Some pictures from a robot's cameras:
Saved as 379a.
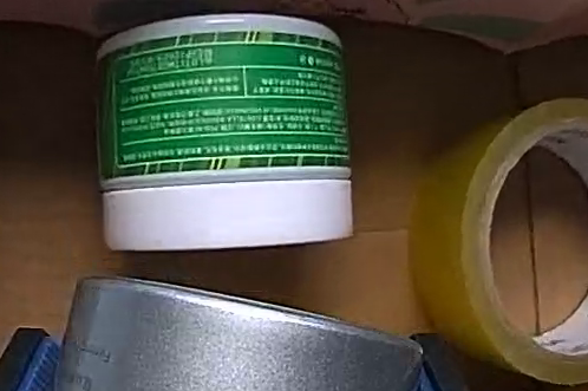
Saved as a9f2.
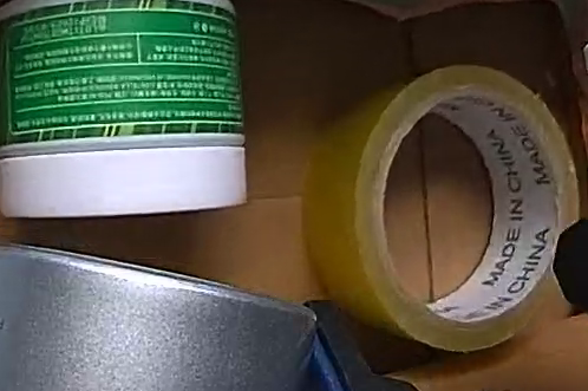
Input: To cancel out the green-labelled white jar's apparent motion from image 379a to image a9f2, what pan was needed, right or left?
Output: left
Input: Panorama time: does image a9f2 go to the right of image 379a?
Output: yes
